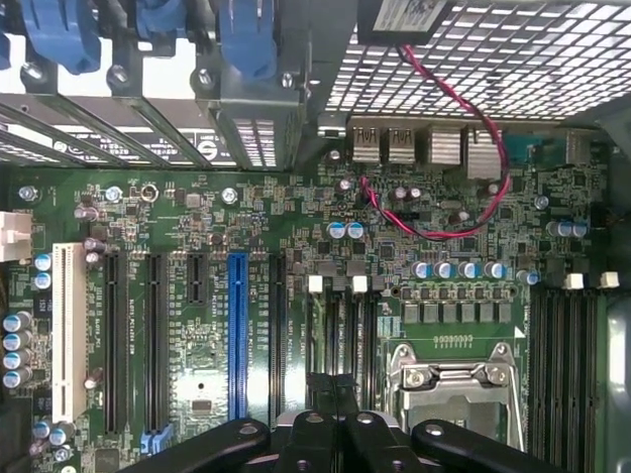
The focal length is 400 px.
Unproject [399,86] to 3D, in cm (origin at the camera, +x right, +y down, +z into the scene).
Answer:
(3.0, -5.4, 14.3)

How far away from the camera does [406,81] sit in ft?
0.46

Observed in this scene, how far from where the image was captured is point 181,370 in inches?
8.11

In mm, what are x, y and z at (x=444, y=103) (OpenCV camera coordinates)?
(53, -55, 163)

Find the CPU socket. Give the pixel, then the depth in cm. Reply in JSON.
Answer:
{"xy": [454, 384], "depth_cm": 21.1}

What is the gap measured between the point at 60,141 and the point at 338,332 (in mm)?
153

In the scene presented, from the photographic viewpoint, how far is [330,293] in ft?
0.68

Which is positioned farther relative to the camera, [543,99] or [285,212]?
[285,212]

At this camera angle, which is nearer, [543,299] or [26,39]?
[26,39]

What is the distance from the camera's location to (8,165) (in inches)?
7.67

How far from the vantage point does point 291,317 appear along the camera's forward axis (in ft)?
0.69

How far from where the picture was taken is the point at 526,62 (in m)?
0.12

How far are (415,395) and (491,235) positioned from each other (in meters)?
0.10

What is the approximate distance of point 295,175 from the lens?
21.1 cm

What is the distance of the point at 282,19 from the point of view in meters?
0.09

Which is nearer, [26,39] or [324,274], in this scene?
[26,39]

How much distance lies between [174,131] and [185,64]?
0.04 m

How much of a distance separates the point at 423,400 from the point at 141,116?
0.19 meters
